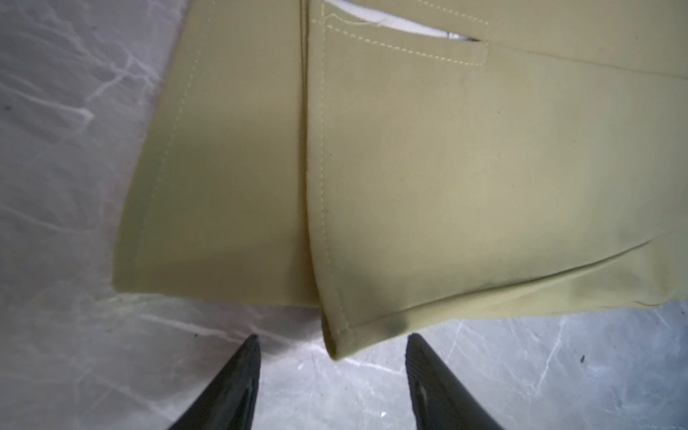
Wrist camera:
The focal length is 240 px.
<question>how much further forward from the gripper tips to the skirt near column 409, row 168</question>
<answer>Around 1.7 in</answer>
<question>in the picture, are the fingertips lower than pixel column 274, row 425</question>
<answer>No</answer>
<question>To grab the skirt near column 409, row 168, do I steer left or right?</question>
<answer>Right</answer>
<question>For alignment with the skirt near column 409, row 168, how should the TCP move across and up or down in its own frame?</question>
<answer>1.3 in right, 2.2 in up</answer>
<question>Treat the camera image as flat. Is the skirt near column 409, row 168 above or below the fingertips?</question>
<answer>Above</answer>
